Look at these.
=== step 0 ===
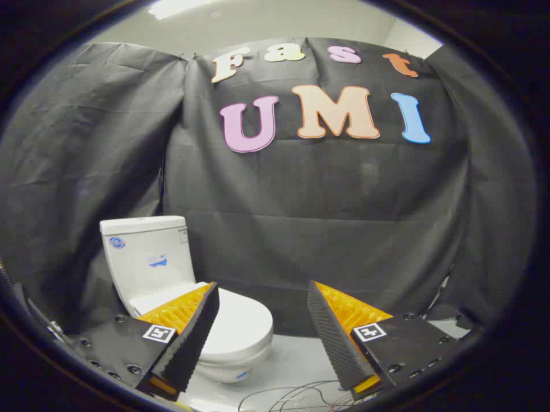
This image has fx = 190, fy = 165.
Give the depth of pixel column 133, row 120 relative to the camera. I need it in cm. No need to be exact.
roughly 61 cm
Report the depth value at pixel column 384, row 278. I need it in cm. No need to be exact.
roughly 66 cm
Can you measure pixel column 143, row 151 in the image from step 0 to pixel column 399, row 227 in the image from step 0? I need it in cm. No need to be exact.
roughly 121 cm
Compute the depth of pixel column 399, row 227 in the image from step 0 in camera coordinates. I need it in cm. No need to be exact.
roughly 65 cm
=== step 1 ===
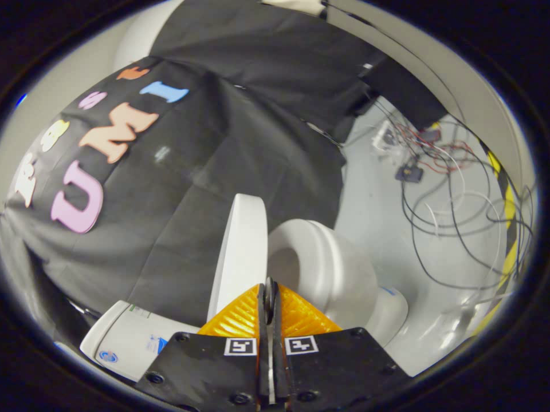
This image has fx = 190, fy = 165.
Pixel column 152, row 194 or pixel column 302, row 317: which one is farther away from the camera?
pixel column 152, row 194
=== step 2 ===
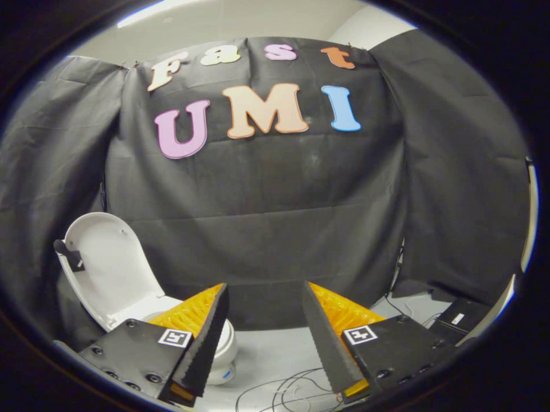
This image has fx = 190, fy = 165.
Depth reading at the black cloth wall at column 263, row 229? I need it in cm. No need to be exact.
roughly 77 cm
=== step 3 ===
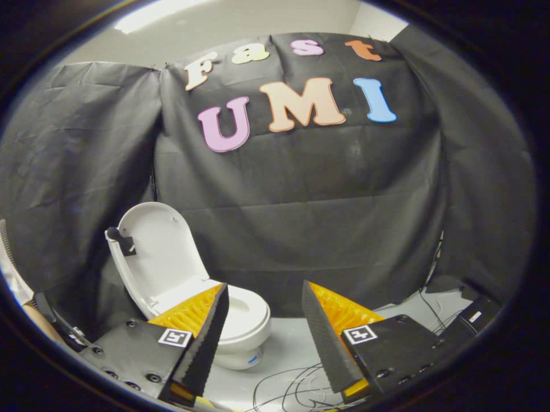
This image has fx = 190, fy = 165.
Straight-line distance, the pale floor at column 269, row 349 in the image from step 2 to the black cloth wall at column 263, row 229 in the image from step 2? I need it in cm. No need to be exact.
roughly 61 cm
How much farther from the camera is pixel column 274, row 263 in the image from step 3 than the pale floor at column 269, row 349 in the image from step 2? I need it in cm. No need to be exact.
31 cm
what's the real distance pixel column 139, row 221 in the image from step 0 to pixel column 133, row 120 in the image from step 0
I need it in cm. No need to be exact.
roughly 60 cm
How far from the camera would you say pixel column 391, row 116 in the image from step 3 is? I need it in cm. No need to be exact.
roughly 65 cm
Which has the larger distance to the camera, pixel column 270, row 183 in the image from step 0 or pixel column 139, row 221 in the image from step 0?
pixel column 270, row 183 in the image from step 0
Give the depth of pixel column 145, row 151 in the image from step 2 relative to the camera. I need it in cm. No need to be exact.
roughly 71 cm
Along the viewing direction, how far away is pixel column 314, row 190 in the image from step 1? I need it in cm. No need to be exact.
roughly 87 cm
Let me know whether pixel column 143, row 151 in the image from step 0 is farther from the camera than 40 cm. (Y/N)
Y
